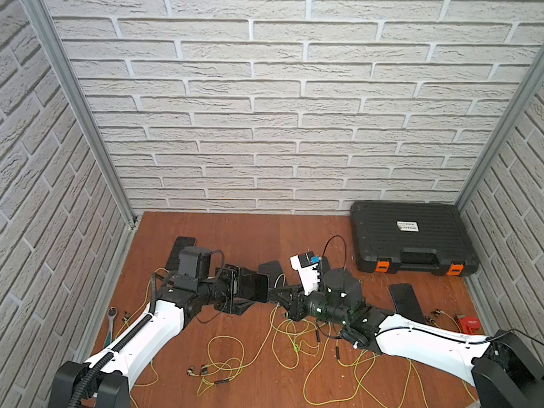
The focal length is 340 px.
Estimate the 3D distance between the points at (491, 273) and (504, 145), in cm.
38.2
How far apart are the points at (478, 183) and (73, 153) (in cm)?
122.9
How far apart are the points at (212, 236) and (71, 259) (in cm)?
43.6
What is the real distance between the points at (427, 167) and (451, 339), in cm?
75.4
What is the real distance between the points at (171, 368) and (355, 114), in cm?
86.9
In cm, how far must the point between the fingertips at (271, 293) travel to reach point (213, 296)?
15.1
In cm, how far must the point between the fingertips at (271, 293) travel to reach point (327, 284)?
19.4
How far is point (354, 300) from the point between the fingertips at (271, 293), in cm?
22.9
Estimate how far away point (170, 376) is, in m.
0.87
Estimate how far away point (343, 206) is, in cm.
123.0
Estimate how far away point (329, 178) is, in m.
1.14
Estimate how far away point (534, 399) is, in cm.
45.8
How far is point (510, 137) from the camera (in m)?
0.97
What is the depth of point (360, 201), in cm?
120.1
